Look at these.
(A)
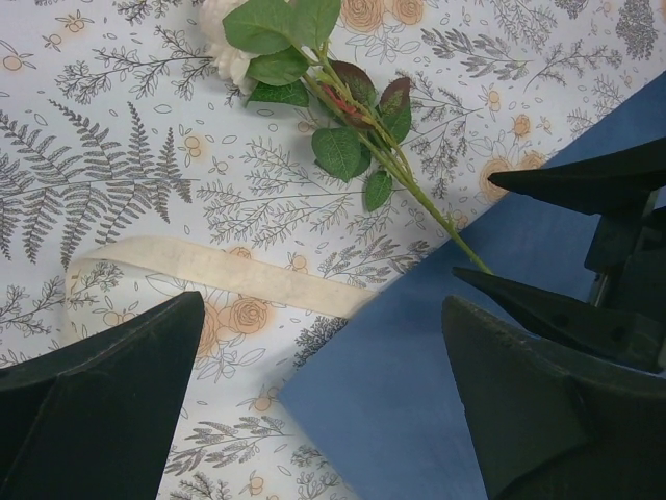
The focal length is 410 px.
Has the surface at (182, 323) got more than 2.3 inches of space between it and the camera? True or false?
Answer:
true
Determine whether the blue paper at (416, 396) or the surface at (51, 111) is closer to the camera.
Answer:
the surface at (51, 111)
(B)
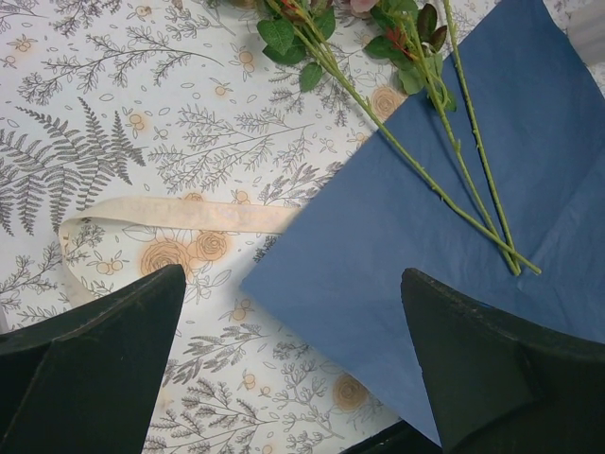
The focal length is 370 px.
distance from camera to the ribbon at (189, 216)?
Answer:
approximately 12.7 inches
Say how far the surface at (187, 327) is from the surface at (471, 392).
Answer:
approximately 10.5 inches
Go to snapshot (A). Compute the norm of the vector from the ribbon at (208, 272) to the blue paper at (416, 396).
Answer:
approximately 7.6 inches
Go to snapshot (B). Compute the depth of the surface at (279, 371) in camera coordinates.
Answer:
approximately 13.6 inches
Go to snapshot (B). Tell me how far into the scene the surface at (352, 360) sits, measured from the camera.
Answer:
approximately 12.4 inches
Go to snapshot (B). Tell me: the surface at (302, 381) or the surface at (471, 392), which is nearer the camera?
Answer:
the surface at (471, 392)
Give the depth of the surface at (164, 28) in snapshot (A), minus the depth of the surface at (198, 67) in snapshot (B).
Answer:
-2.8 inches
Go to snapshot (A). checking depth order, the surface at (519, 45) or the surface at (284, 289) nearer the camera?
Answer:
the surface at (284, 289)
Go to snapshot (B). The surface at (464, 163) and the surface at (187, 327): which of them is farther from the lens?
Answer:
the surface at (464, 163)
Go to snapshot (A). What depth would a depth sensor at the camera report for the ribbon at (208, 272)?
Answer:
approximately 10.9 inches
